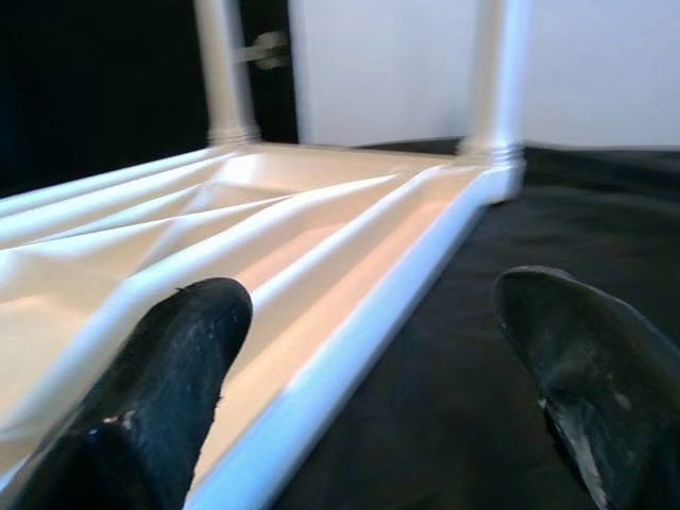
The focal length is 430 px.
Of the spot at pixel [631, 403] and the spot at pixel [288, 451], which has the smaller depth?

The spot at pixel [631, 403]

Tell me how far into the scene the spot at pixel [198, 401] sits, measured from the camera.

2.9 inches

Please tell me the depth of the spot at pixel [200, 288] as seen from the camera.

3.5 inches

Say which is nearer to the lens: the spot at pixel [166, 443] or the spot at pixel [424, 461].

The spot at pixel [166, 443]

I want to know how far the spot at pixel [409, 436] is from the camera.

6.4 inches

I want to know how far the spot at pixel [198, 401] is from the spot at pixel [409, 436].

4.4 inches

